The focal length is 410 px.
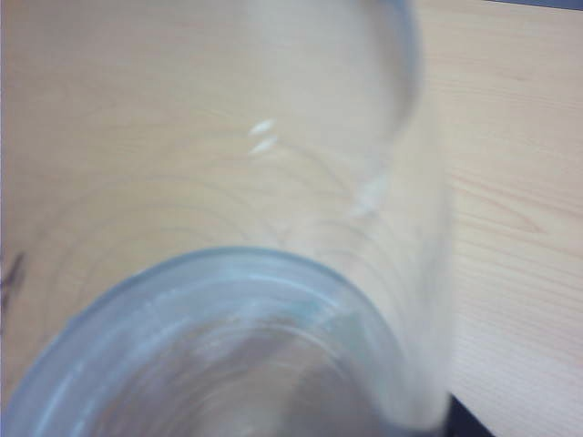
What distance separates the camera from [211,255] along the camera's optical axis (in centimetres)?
24.9

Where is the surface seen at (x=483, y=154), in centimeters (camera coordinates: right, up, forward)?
(13.5, 4.5, 30.0)

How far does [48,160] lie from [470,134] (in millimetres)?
329

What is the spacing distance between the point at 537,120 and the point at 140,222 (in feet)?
1.004

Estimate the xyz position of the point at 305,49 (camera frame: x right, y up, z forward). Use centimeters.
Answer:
(0.9, 17.6, 43.7)

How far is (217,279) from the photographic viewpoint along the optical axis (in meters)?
0.237

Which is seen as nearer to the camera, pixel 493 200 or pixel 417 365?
pixel 417 365

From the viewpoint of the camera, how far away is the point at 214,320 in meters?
0.220

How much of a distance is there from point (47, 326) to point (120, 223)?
0.253 feet

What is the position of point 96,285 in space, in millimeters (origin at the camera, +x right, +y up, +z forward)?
(-116, -39, 240)

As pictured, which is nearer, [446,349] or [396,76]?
[446,349]

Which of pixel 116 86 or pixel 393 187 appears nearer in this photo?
pixel 393 187

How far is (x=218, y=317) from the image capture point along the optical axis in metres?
0.221

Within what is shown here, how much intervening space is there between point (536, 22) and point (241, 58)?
1.066 ft

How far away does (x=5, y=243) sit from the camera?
0.878 feet

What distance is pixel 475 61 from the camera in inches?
15.70

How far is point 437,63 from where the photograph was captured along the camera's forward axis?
40.2cm

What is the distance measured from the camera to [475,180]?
0.281m

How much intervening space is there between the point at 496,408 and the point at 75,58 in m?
0.505

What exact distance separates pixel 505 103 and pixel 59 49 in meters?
0.478

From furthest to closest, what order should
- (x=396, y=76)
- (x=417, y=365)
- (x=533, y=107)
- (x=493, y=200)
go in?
(x=396, y=76) → (x=533, y=107) → (x=493, y=200) → (x=417, y=365)

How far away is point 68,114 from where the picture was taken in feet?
1.238

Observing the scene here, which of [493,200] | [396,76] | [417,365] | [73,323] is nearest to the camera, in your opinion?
[417,365]
